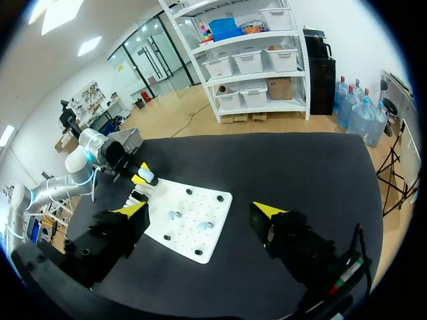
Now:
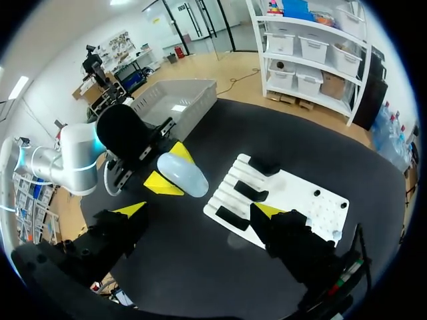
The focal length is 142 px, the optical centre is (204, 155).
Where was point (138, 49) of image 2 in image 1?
[108, 99]
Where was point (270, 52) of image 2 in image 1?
[212, 79]
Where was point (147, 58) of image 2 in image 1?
[117, 107]
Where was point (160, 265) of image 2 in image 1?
hidden
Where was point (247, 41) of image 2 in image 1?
[202, 72]
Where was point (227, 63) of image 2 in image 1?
[187, 98]
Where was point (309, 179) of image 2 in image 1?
[188, 183]
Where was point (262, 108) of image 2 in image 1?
[168, 139]
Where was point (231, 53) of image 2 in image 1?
[190, 88]
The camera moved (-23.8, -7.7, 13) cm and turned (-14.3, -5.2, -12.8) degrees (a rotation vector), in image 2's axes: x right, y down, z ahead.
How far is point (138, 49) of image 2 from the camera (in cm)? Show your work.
Match in image 1: (108, 99)
Lens distortion: too large to triangulate
Estimated depth ≈ 296.7 cm
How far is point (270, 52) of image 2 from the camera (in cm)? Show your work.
Match in image 1: (212, 79)
Lens distortion: too large to triangulate
Estimated depth ≈ 101.9 cm
